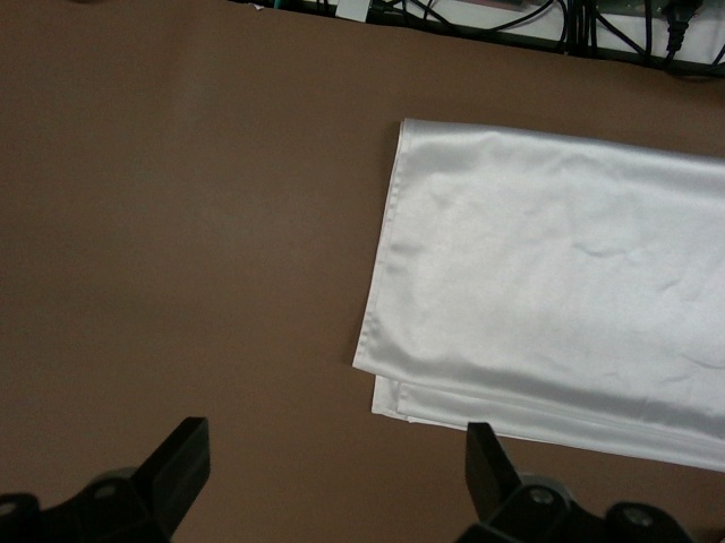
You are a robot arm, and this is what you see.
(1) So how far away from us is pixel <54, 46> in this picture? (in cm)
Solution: Roughly 56.3 cm from the viewpoint.
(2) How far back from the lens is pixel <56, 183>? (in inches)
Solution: 22.2 in or so.
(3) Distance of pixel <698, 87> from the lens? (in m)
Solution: Looks like 0.511 m.
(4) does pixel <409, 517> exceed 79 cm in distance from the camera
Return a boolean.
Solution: false
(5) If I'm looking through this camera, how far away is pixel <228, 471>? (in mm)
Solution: It's 552 mm away.
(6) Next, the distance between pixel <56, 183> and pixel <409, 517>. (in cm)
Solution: Looks like 61.9 cm.
